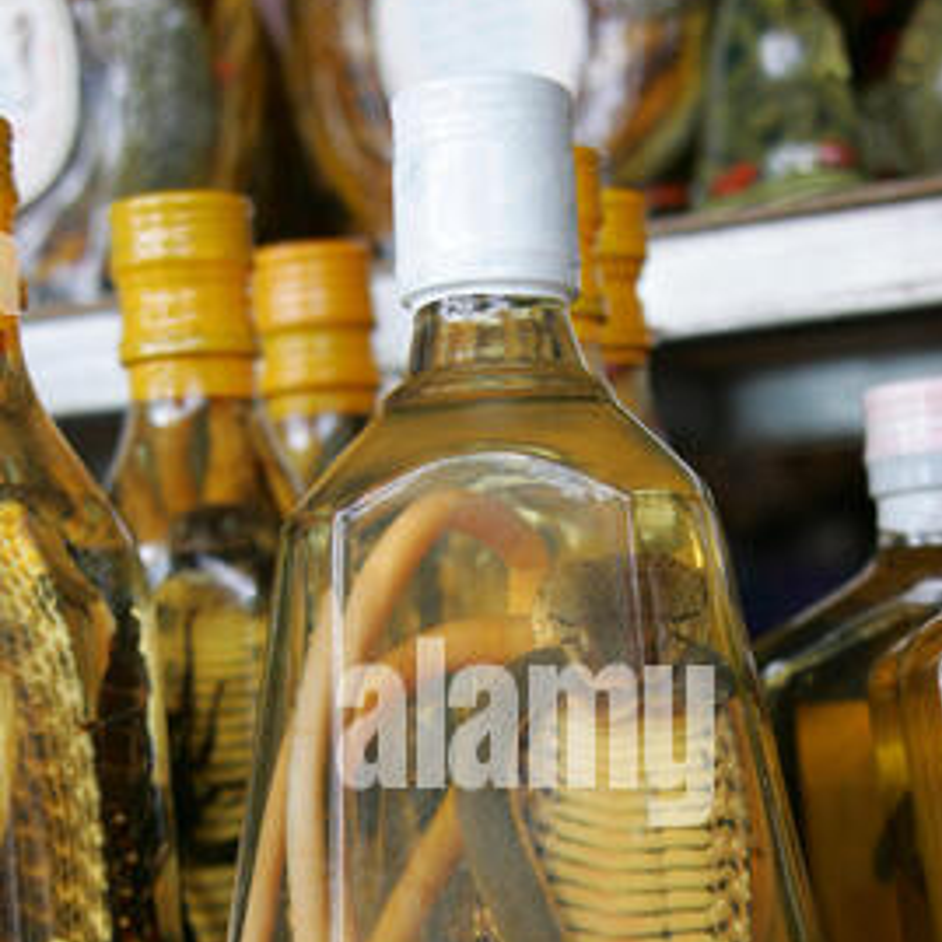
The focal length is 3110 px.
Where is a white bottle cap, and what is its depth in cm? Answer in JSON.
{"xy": [485, 190], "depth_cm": 54.3}
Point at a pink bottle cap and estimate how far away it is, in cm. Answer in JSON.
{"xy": [936, 418], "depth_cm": 64.5}
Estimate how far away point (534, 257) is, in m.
0.549
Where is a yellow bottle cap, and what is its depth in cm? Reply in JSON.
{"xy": [183, 292], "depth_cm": 65.6}
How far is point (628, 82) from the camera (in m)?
0.864
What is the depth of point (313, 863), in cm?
54.5
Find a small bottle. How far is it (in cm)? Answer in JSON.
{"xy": [520, 926], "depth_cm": 53.3}
